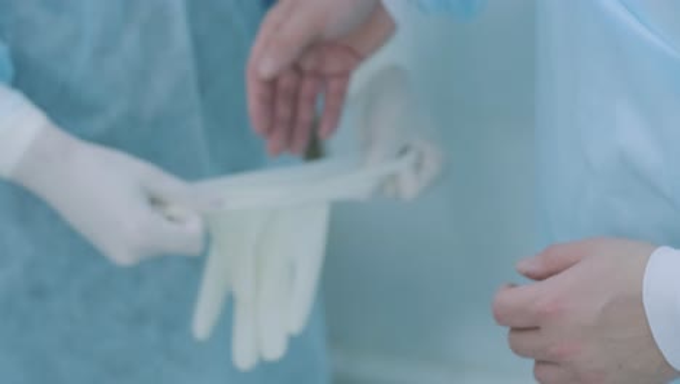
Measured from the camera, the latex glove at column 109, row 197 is 81 cm away.
